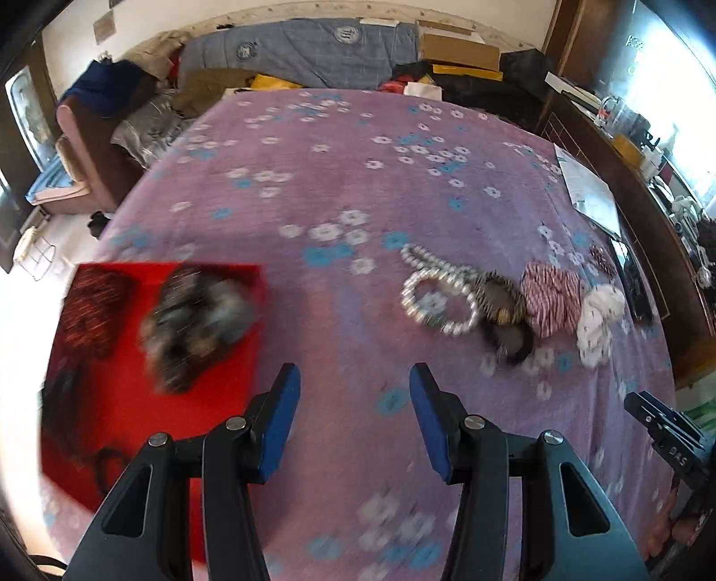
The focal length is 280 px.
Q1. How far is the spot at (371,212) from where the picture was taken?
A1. The camera is 0.282 m from the spot at (371,212).

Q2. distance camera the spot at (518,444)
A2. It's 0.067 m away.

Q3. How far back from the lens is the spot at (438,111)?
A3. That's 0.427 m.

